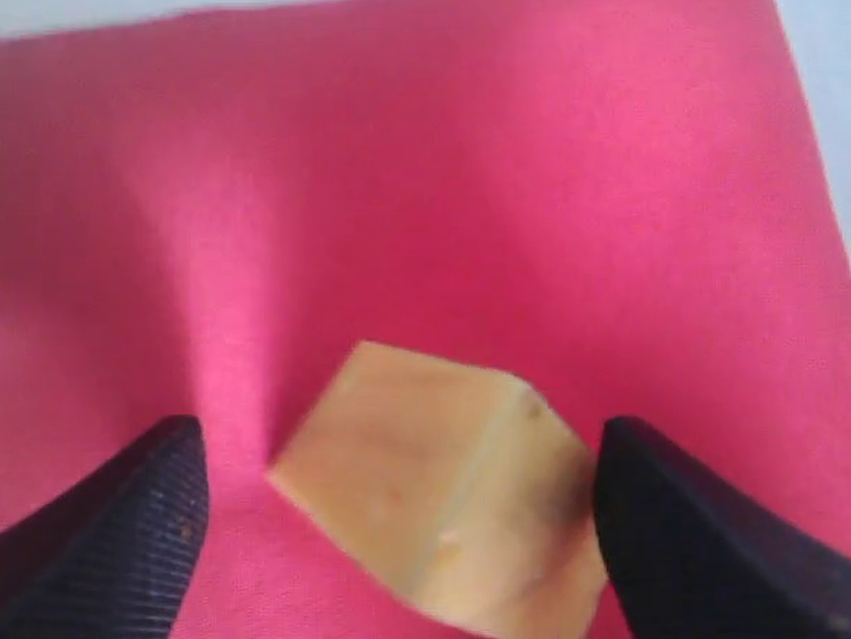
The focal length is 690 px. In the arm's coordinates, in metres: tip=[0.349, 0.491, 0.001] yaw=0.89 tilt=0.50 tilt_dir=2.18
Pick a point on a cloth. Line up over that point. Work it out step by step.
Cloth: pixel (546, 174)
Going straight down, the gripper lands at: (408, 469)
Error right in the picture: about 0.032 m
Error up in the picture: about 0.058 m
Picture right, in the arm's axes = (cos(yaw), sin(yaw)) = (cos(0.89), sin(0.89)) = (0.629, 0.777)
Picture up, in the arm's axes = (-sin(yaw), cos(yaw)) = (-0.777, 0.629)
Move = error right * picture right + error up * picture up = 0.032 * (0.629, 0.777) + 0.058 * (-0.777, 0.629) = (-0.025, 0.061) m
Target = tip + move = (0.349, 0.491) + (-0.025, 0.061) = (0.324, 0.552) m
Distance to move = sqrt((-0.025)^2 + 0.061^2) = 0.066 m
Lined up before moving (within 0.02 m)? 0.066 >= 0.02, so no
